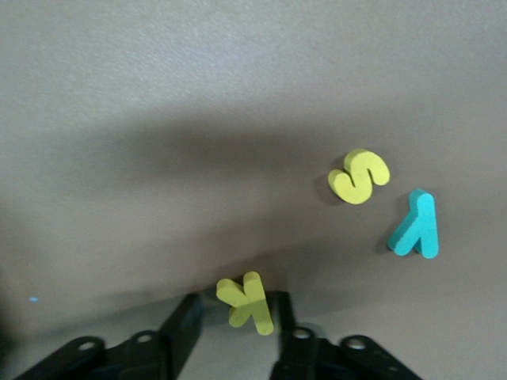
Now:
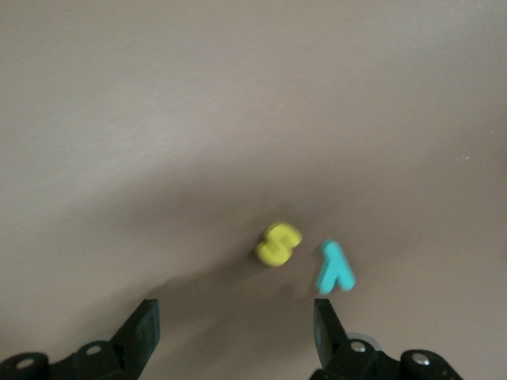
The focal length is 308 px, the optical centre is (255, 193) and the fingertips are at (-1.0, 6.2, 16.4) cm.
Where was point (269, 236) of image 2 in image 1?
[350, 163]
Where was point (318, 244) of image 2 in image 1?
[408, 190]
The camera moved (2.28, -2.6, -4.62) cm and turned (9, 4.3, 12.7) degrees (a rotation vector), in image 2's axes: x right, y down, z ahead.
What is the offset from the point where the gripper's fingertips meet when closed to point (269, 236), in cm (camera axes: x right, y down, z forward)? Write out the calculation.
Match in image 1: (350, 163)
Lens distortion: small
With the camera's turn undone = (350, 163) rotated by (-9, -4.3, -12.7) degrees = (321, 194)
Shift in x = 321 - 269 = 52 px
Pixels from centre = 321 - 255 = 66 px
Depth = (focal length * move right - pixels from centre * move ahead) / shift = (308 * 2.28 - 66 * (-4.62)) / 52 = (702.24 - (-304.92)) / 52 = 1007.16 / 52 = 19.4 cm
Right of the camera = (x - centre x) * depth / focal length = (269 - 255) * 19.4 / 308 = 0.9 cm
Down from the camera = (y - centre y) * depth / focal length = (236 - 193) * 19.4 / 308 = 2.7 cm
Offset = (right, down, depth) - fingertips = (0.9, 2.7, 19.4) - (-1.0, 6.2, 16.4) = (1.9, -3.5, 3.0) cm
Between the fingers? no
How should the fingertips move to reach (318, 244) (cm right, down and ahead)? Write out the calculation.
Match in image 1: (408, 190)
Lens distortion: small
With the camera's turn undone = (408, 190) rotated by (-9, -4.3, -12.7) degrees = (382, 207)
Shift in x = 382 - 318 = 64 px
Pixels from centre = 382 - 255 = 127 px
Depth = (focal length * move right - pixels from centre * move ahead) / shift = (308 * 2.28 - 127 * (-4.62)) / 64 = (702.24 - (-586.74)) / 64 = 1288.98 / 64 = 20.1 cm
Right of the camera = (x - centre x) * depth / focal length = (318 - 255) * 20.1 / 308 = 4.1 cm
Down from the camera = (y - centre y) * depth / focal length = (244 - 193) * 20.1 / 308 = 3.3 cm
Offset = (right, down, depth) - fingertips = (4.1, 3.3, 20.1) - (-1.0, 6.2, 16.4) = (5.1, -2.9, 3.7) cm
Between the fingers? no
